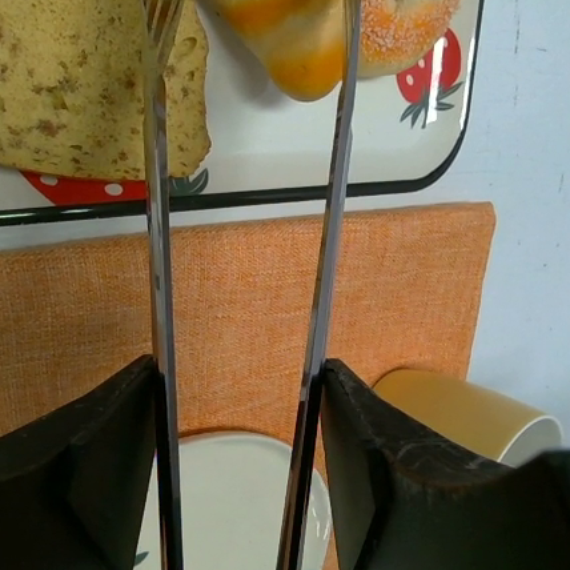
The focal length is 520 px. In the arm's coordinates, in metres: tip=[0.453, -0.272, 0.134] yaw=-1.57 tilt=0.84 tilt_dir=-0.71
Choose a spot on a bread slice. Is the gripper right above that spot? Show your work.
Bread slice: pixel (16, 65)
Where the gripper would land: (111, 294)
Gap right in the image ≈ -0.033 m
Gap up in the image ≈ 0.087 m
Image right, in the arm's axes = (cos(yaw), sin(yaw)) = (cos(-1.57), sin(-1.57)) = (0.001, -1.000)
Image up, in the arm's axes = (-sin(yaw), cos(yaw)) = (1.000, 0.001)
Move = gap right · image right + gap up · image up = -0.033 · (0.001, -1.000) + 0.087 · (1.000, 0.001) = (0.087, 0.033) m
New position = tip + move = (0.453, -0.272) + (0.087, 0.033) = (0.540, -0.239) m
Length of the move = √(0.087² + 0.033²) = 0.093 m
Lined up (within 0.02 m)? 0.093 ≥ 0.02, so no
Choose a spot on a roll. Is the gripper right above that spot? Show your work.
Roll: pixel (289, 39)
Where the gripper would land: (111, 294)
Gap right in the image ≈ 0.067 m
Gap up in the image ≈ 0.103 m
Image right, in the arm's axes = (cos(yaw), sin(yaw)) = (cos(-1.57), sin(-1.57)) = (0.001, -1.000)
Image up, in the arm's axes = (-sin(yaw), cos(yaw)) = (1.000, 0.001)
Move = gap right · image right + gap up · image up = 0.067 · (0.001, -1.000) + 0.103 · (1.000, 0.001) = (0.103, -0.067) m
New position = tip + move = (0.453, -0.272) + (0.103, -0.067) = (0.556, -0.339) m
Length of the move = √(0.103² + (-0.067)²) = 0.123 m
Lined up (within 0.02 m)? 0.123 ≥ 0.02, so no
